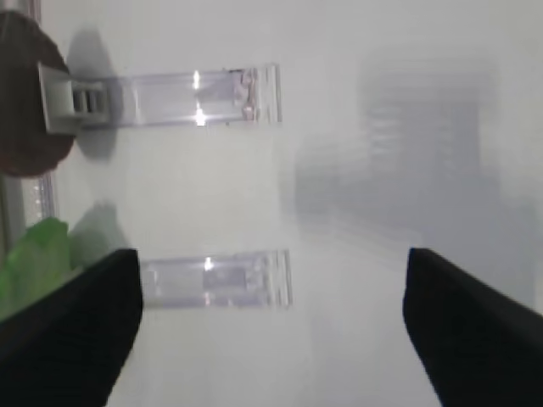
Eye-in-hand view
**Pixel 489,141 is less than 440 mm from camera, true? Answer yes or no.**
Yes.

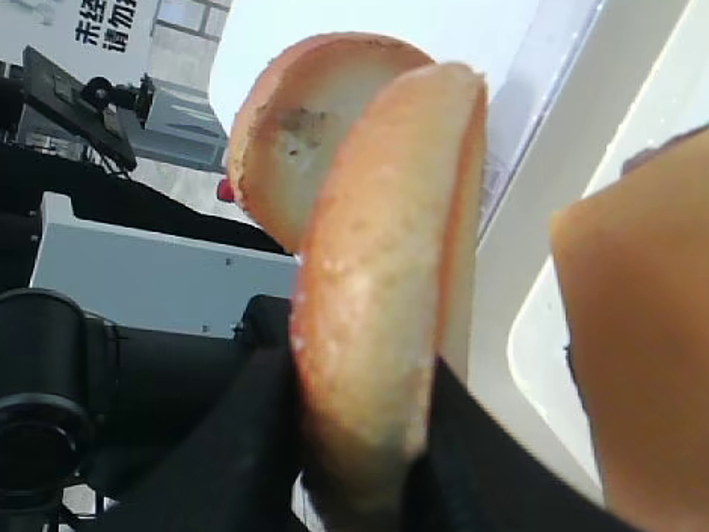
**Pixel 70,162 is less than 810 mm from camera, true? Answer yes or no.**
No.

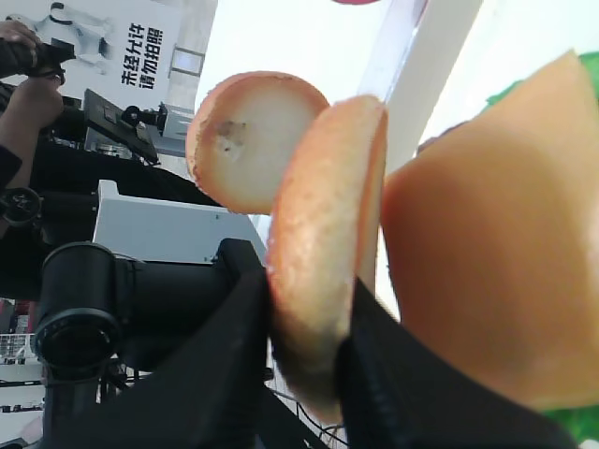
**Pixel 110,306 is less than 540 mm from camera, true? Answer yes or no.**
Yes.

